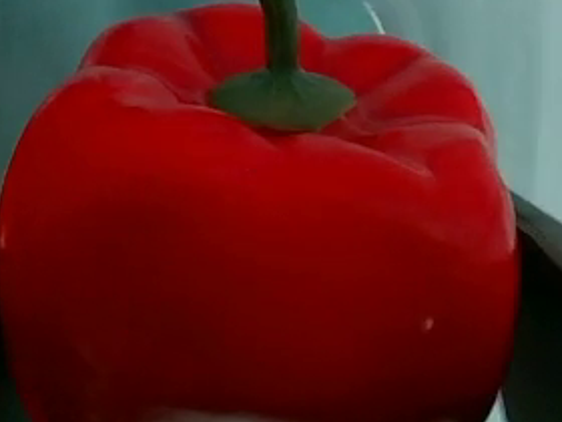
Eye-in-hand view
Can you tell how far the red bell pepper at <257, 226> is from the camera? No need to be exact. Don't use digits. three inches
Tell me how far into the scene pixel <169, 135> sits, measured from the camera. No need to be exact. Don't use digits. three inches
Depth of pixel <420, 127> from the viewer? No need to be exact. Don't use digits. four inches
